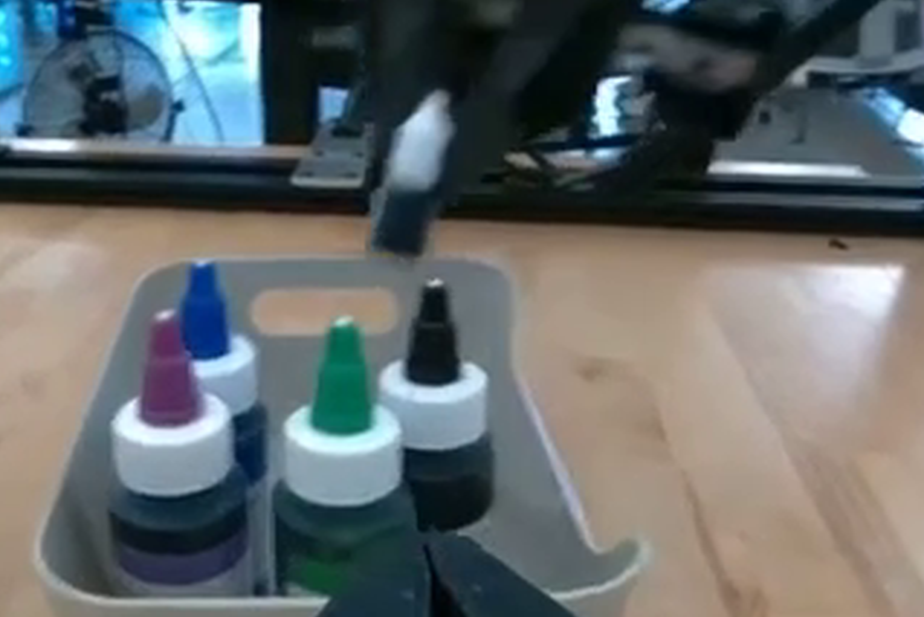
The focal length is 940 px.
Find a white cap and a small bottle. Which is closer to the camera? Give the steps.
White cap: at (175, 459), depth ≈ 22.0 cm
Small bottle: at (430, 386), depth ≈ 24.3 cm
Depths: 22.0 < 24.3
Closer: white cap
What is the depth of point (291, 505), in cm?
22.7
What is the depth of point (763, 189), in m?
0.674
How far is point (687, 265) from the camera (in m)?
0.587
